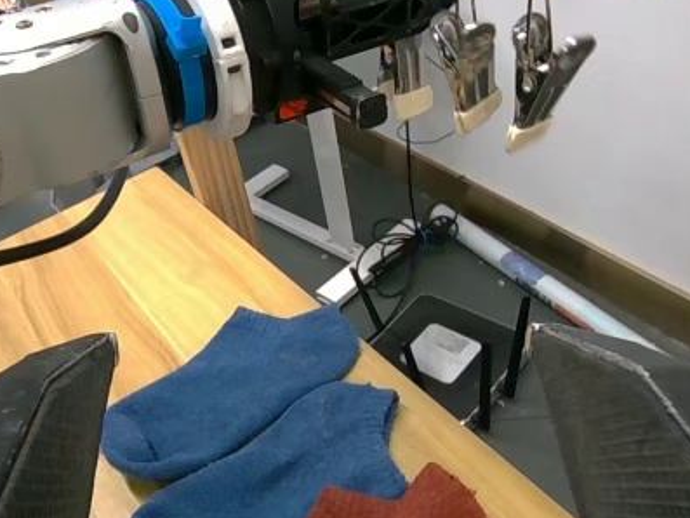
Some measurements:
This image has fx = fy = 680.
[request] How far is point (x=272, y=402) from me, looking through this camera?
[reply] That's 41.6 centimeters.
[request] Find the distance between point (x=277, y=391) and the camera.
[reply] Roughly 42.3 centimeters.
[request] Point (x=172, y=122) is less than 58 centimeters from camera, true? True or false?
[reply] True
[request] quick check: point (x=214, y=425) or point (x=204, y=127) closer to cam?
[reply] Should be point (x=204, y=127).
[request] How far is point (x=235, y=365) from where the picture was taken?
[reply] Close to 44.6 centimeters.
